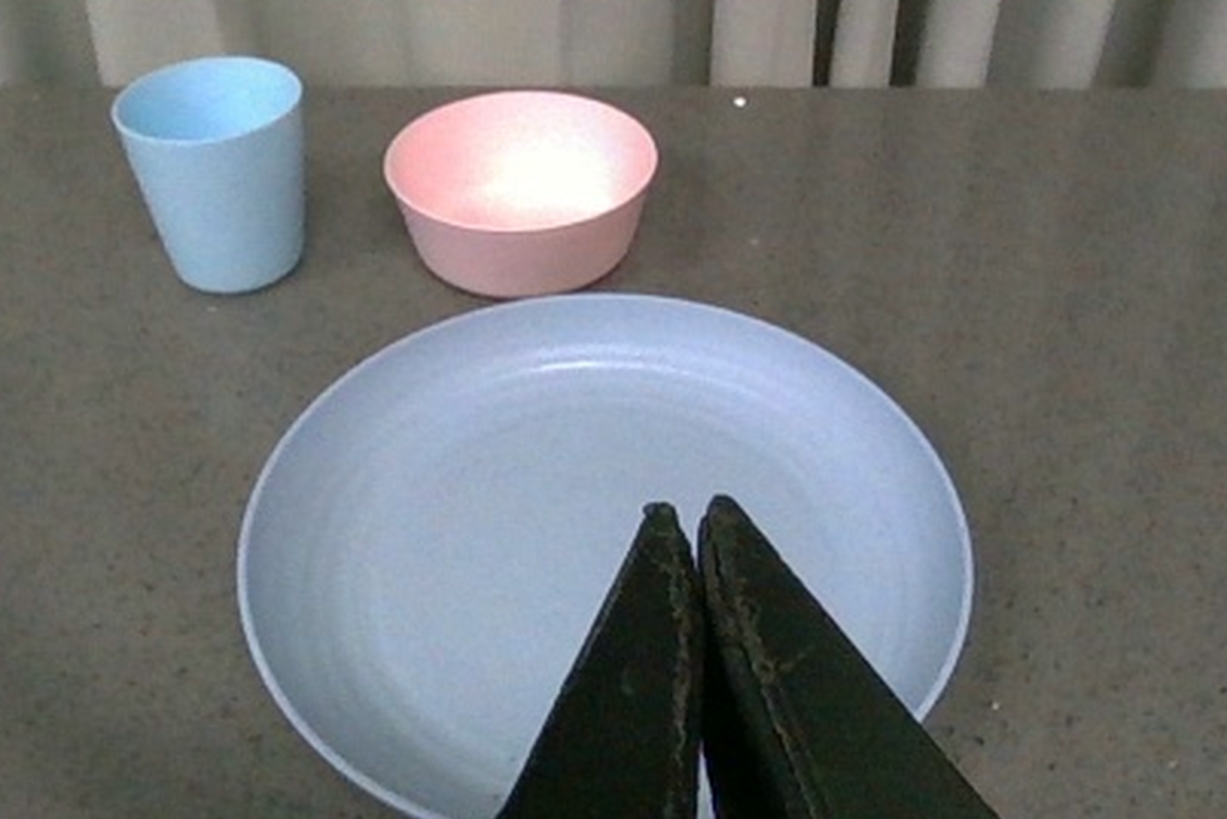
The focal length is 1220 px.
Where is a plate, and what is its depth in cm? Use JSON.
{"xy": [439, 528], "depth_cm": 40.2}
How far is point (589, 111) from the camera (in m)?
0.584
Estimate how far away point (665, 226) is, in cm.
57.9
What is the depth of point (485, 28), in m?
0.671
